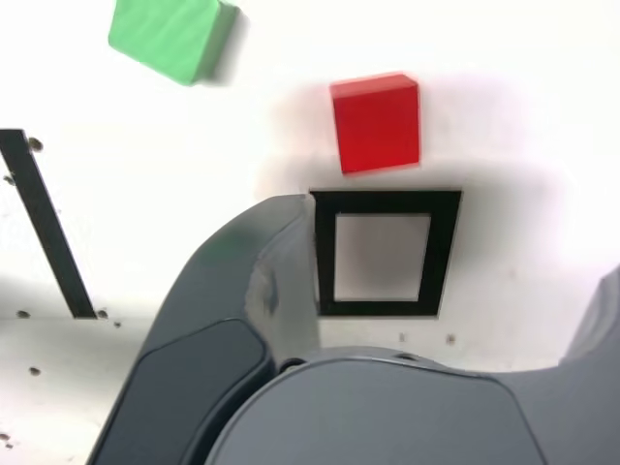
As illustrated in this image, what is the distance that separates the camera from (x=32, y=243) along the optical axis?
0.873ft

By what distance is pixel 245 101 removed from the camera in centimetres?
21.5

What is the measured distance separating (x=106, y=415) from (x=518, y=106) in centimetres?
42.6

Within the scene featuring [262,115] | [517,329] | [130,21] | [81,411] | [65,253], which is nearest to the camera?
[130,21]

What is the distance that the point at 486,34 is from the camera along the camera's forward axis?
19.6cm

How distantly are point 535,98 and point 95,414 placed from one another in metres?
0.442

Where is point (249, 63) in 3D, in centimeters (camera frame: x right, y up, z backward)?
(-3.1, 9.2, -20.5)

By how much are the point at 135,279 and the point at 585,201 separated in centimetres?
31.4

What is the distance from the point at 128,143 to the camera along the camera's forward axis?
0.229 m

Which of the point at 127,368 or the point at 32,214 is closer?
the point at 32,214

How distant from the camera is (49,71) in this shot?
0.688ft

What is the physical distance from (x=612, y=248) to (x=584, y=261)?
0.061ft

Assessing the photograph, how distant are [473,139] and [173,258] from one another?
212mm

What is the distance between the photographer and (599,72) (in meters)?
0.204

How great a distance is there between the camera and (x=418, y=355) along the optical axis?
12.21 inches

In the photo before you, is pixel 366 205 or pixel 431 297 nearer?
pixel 366 205

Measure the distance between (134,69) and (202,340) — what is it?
0.629ft

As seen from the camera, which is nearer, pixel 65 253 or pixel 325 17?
pixel 325 17

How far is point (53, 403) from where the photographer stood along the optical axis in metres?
0.353

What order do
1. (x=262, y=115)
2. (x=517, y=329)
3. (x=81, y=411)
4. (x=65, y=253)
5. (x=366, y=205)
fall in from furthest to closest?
(x=81, y=411) → (x=517, y=329) → (x=65, y=253) → (x=366, y=205) → (x=262, y=115)

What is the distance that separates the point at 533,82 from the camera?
20.7 cm

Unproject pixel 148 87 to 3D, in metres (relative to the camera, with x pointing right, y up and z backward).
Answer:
(-0.090, 0.082, -0.213)

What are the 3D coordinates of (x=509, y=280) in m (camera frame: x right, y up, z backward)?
(0.146, -0.034, -0.273)
